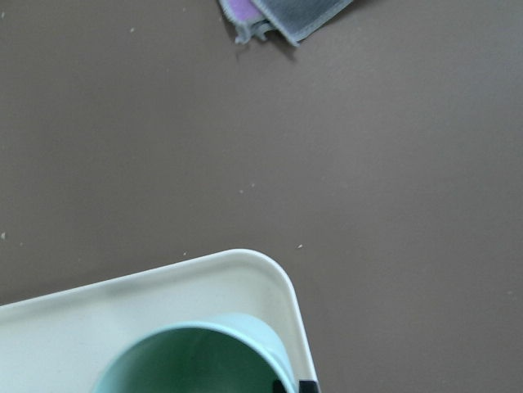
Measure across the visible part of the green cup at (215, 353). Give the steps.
Actual span ≈ 9.1 cm
Endpoints: (122, 353), (286, 353)
Apparent span = 286 - 122 = 164 px
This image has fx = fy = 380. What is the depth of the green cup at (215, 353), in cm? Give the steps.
Distance = focal length · actual span / apparent span = 380 · 9.1 / 164 = 21.1 cm
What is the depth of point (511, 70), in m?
0.25
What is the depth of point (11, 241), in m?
0.27
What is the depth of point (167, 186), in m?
0.26
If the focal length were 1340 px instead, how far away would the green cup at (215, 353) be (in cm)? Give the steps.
Distance = focal length · actual span / apparent span = 1340 · 9.1 / 164 = 74.4 cm
